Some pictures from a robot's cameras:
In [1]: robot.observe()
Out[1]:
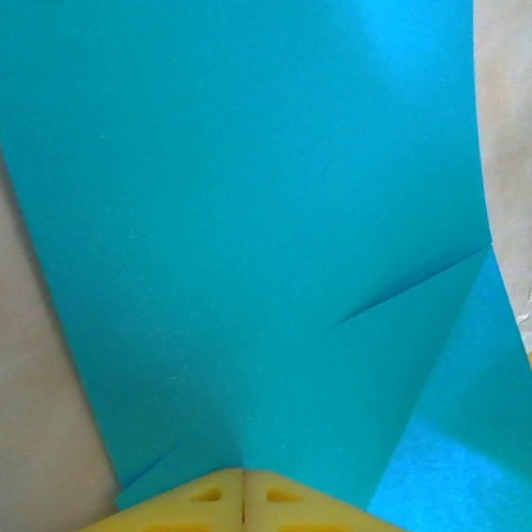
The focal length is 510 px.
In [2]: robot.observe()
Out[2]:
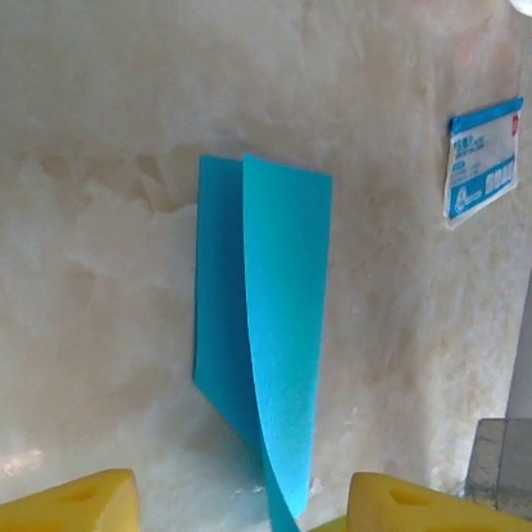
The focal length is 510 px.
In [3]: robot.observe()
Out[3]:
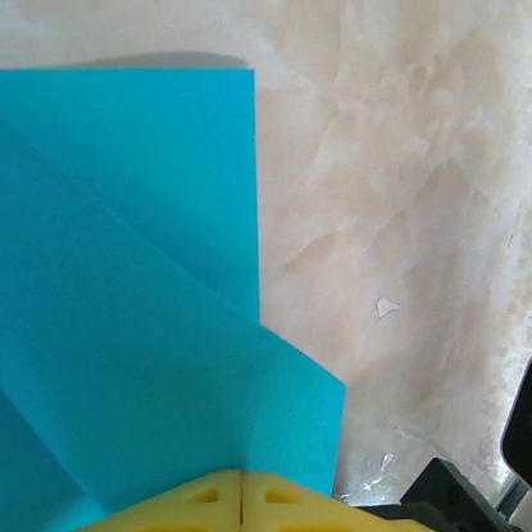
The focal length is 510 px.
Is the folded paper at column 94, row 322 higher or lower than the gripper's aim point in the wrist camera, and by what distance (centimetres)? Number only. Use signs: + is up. +3.6
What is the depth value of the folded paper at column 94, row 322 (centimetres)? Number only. 7.8
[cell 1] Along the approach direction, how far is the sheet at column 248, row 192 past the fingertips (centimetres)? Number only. 0.8
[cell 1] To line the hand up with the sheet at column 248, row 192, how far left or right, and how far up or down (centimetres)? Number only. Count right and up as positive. (+0.1, +5.4)
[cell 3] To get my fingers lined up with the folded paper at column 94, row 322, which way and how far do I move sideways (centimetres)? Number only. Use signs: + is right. -2.3
